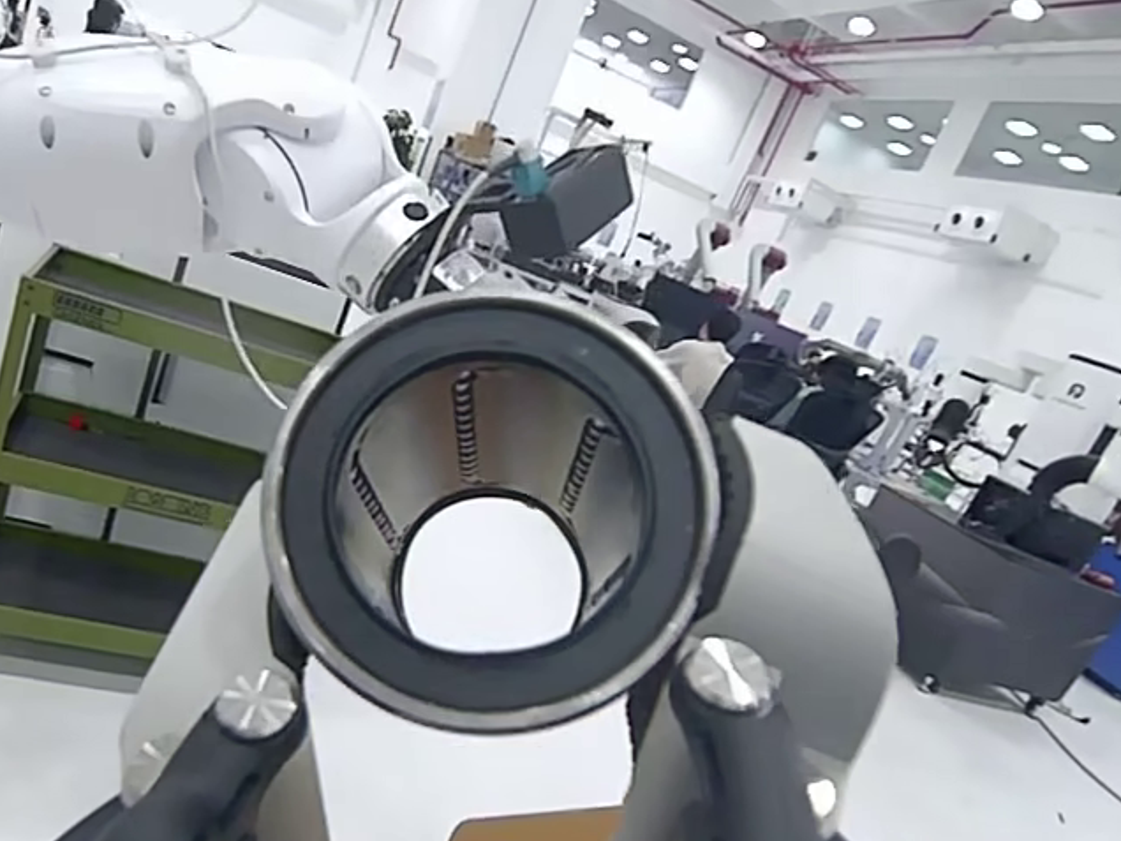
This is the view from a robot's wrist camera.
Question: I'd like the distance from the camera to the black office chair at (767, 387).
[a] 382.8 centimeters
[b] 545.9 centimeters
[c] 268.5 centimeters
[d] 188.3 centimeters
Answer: a

